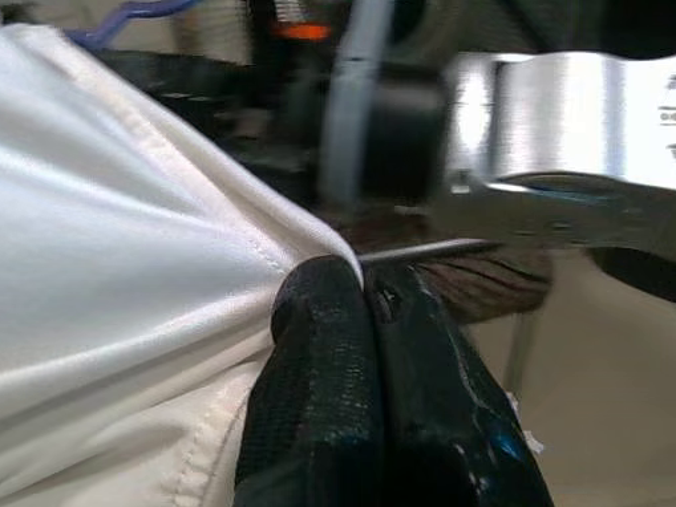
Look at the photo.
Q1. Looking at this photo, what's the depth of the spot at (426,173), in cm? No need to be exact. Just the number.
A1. 16

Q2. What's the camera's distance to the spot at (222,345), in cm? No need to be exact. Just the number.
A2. 10

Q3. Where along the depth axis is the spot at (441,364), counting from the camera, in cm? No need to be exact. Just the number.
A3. 7

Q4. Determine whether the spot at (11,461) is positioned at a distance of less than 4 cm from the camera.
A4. No

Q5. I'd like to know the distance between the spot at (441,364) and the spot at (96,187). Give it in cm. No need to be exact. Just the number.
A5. 7

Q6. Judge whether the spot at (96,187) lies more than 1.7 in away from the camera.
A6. Yes

